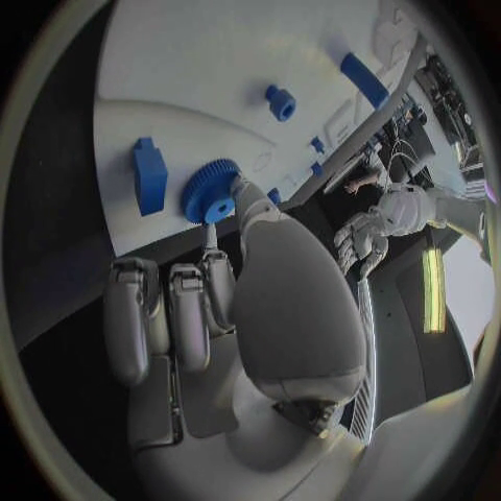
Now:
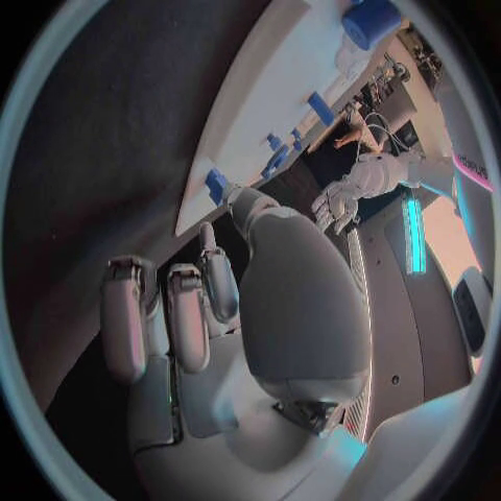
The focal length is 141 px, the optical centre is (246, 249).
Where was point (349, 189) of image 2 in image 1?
[377, 223]
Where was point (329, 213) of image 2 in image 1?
[352, 251]
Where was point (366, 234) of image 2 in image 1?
[377, 284]
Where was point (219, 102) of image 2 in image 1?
moved
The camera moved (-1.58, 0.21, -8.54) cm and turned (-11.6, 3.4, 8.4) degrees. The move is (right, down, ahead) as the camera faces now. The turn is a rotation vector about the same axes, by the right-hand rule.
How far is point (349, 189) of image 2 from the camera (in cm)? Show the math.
Match in image 1: (377, 223)
Lens distortion: too large to triangulate
Depth by eye ≈ 31.3 cm
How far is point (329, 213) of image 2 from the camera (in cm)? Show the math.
Match in image 1: (352, 251)
Lens distortion: too large to triangulate
Depth by eye ≈ 35.3 cm
